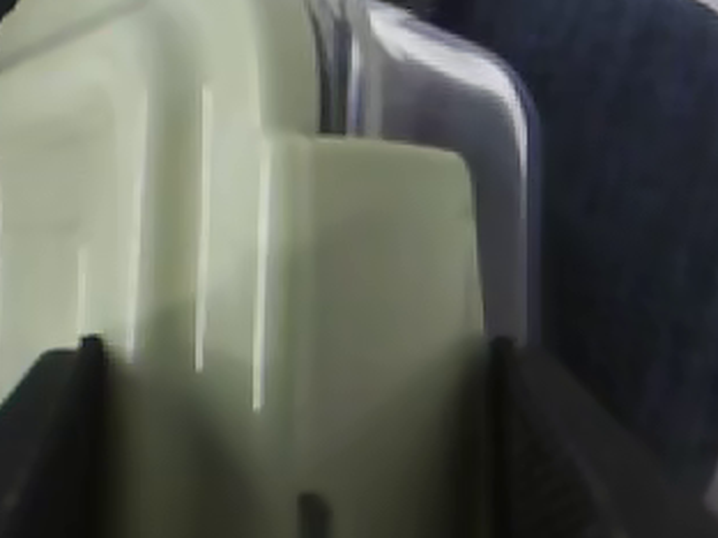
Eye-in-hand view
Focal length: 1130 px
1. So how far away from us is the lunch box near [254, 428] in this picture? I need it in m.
approx. 0.098 m
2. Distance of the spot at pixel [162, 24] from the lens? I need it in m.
approx. 0.112 m
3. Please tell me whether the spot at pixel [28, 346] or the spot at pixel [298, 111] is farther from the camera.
the spot at pixel [28, 346]
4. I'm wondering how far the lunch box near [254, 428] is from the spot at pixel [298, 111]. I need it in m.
approx. 0.028 m
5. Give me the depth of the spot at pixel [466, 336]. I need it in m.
approx. 0.110 m
